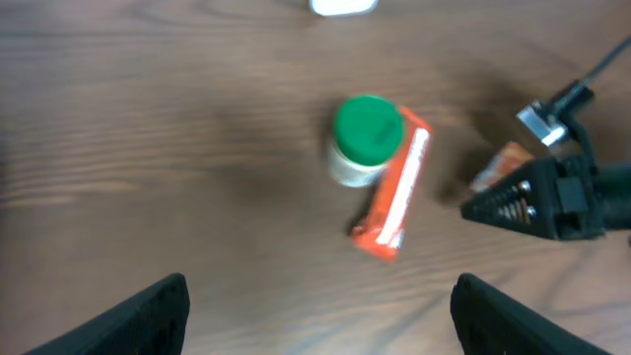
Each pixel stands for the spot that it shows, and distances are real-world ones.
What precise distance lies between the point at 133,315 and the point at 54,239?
314 millimetres

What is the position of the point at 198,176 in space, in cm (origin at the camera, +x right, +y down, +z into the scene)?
(-12.8, -0.2, 34.2)

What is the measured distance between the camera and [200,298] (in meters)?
0.299

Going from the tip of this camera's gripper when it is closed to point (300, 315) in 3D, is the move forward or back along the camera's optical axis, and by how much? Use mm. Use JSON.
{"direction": "forward", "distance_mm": 209}

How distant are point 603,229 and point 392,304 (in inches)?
7.17

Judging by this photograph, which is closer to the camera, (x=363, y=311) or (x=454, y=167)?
(x=363, y=311)

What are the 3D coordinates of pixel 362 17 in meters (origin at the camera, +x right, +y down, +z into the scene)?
(0.063, -0.229, 0.454)

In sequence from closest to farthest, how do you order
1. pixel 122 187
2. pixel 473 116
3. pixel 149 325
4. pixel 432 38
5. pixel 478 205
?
pixel 149 325 → pixel 478 205 → pixel 122 187 → pixel 473 116 → pixel 432 38

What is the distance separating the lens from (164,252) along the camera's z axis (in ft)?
1.017

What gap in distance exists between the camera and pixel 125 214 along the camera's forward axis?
319mm

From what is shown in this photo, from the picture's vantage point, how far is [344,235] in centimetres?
33.7

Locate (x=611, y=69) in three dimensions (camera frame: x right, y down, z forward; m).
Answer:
(0.437, -0.161, 0.472)

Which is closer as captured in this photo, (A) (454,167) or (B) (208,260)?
(B) (208,260)

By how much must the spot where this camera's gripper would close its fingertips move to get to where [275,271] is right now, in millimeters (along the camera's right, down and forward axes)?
(-41, 59, 221)

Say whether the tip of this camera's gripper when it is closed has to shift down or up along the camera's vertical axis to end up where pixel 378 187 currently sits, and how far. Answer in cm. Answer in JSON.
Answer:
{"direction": "up", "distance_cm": 2.2}

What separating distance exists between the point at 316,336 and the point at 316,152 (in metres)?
0.191

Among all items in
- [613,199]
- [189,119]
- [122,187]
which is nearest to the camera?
[613,199]

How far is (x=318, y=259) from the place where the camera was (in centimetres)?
32.5

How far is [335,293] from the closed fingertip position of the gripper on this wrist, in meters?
0.235

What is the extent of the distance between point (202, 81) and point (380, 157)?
0.241 meters

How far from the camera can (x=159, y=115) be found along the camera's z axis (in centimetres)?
36.2

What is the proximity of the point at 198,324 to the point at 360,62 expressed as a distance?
14.03 inches

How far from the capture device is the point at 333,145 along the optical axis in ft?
1.006

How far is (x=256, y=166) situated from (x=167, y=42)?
0.205m

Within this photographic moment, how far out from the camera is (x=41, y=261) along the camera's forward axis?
29.5 cm

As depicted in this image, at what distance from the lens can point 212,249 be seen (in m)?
0.316
